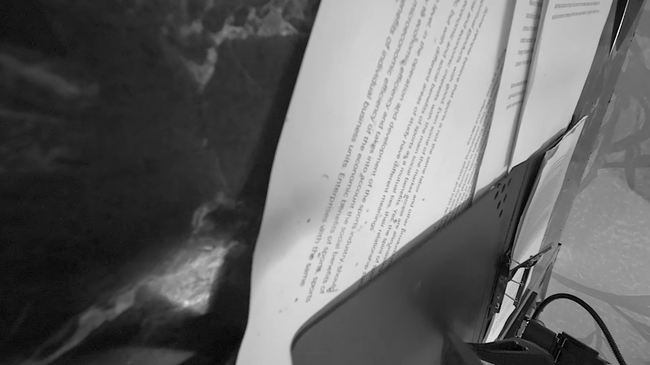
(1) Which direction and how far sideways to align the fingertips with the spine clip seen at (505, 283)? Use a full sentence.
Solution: The sideways correction needed to align the end effector with the spine clip seen at (505, 283) is 18.5 centimeters to the right.
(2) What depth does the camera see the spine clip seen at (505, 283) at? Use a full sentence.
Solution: From the viewpoint of this photo, the spine clip seen at (505, 283) is 31.9 centimeters away.
